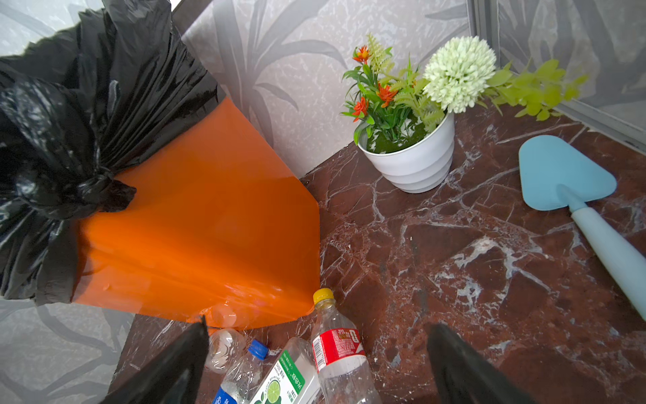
The blue trowel never gets reached by a sideways scan starting at the image centre if the scan goes which way, left or right? -> left
Suppose the image is cut in two down the middle and only the left piece is saved. Is the blue trowel in the saved piece? -> no
